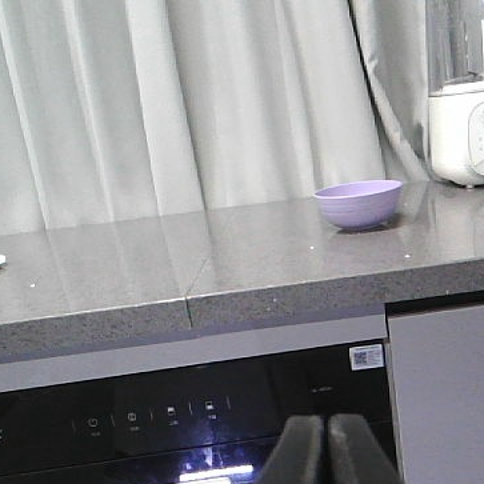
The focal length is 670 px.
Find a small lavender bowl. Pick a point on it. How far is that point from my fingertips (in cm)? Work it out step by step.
Where the fingertips would meet: at (328, 463), depth: about 12.0 cm
Small lavender bowl: at (352, 206), depth: about 94.6 cm
Forward = object depth - fingertip depth = 94.6 - 12.0 = 82.6 cm
Right of the fingertips: about 3.5 cm
Down from the fingertips: about -16.0 cm
Total distance = sqrt(forward^2 + right^2 + down^2) = sqrt(82.6^2 + 3.5^2 + (-16.0)^2) = 84.2 cm
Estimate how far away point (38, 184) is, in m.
1.347
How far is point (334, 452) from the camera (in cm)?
10.2
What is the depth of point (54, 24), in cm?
127.3
